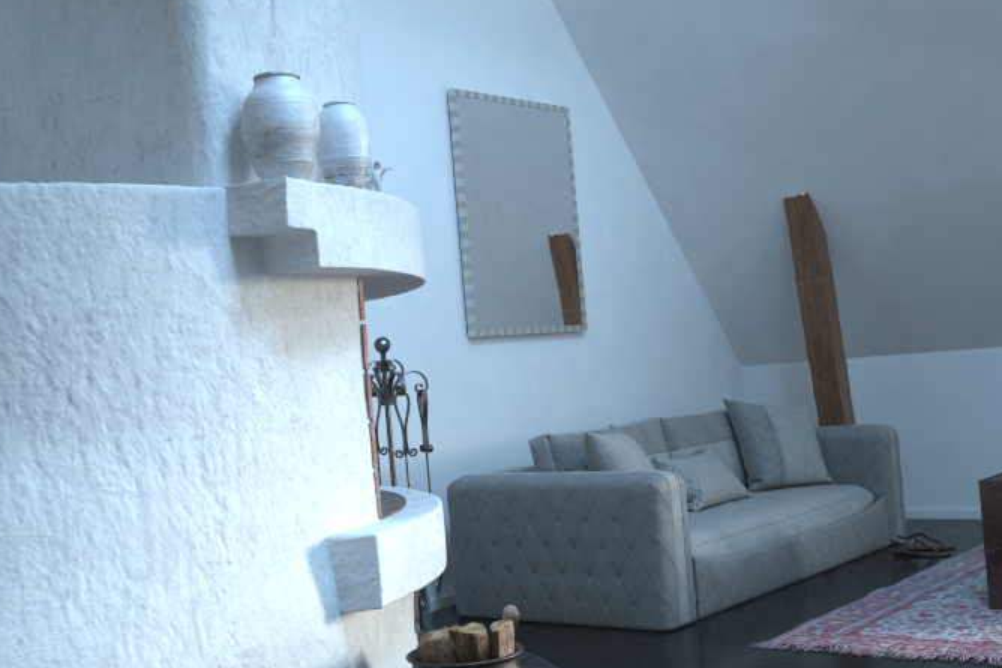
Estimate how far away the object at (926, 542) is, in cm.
653.9
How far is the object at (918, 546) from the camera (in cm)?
639.8
